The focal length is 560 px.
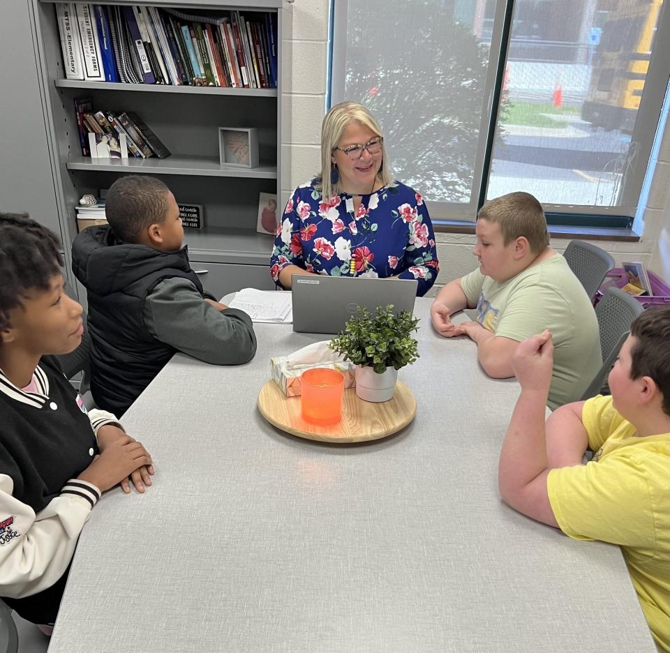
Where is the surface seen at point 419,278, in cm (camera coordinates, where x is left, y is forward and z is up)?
(-32, 212, 18)

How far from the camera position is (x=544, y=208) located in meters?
3.17

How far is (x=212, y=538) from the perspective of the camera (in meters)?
0.91

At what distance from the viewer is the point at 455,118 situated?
2975 millimetres

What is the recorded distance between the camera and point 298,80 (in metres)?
2.80

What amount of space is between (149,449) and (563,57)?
2864 millimetres

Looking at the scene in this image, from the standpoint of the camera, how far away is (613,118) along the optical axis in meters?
3.02

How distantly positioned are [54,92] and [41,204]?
1.71ft

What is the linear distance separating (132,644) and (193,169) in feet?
7.70

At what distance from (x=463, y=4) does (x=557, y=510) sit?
265 centimetres

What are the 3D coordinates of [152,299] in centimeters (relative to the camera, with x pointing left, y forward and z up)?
(45, 138, 7)

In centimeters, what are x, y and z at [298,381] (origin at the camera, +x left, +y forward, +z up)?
(9, 130, -13)

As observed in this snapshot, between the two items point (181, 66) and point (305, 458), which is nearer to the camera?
point (305, 458)

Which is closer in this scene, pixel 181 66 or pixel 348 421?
pixel 348 421

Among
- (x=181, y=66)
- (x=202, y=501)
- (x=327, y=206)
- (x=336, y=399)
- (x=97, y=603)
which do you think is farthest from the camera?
(x=181, y=66)

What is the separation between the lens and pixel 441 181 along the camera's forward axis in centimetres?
313

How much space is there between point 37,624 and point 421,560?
70 cm

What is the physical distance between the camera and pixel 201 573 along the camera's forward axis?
0.84 meters

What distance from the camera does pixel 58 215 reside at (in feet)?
8.99

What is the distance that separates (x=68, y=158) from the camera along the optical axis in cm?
275

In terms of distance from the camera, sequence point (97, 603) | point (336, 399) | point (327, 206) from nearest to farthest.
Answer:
point (97, 603) < point (336, 399) < point (327, 206)

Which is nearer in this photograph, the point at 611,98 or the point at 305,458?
the point at 305,458

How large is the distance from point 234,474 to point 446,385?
2.02ft
